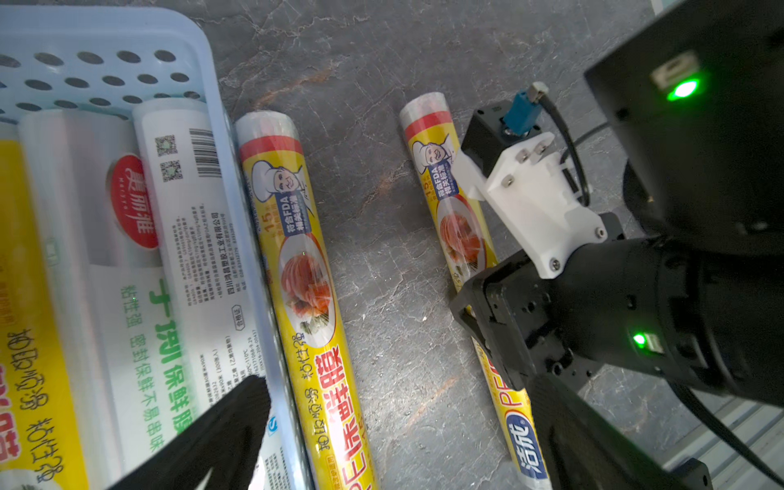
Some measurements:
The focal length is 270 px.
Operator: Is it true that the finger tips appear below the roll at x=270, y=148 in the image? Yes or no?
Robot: Yes.
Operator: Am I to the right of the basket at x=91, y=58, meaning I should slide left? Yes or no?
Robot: yes
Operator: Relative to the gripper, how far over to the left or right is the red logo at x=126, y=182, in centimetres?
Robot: My estimate is 14.9cm left.
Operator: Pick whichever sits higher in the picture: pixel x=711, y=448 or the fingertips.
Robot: In the picture, the fingertips appear higher than pixel x=711, y=448.
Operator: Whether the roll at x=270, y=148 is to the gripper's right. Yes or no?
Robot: no
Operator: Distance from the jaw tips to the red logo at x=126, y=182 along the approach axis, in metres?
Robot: 0.086m.
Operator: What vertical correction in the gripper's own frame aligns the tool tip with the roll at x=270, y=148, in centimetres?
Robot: Go 5.7cm up.
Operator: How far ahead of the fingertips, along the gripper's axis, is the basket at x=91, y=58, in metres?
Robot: About 0.088m along the axis.
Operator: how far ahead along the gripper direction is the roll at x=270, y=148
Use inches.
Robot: About 4.6in.
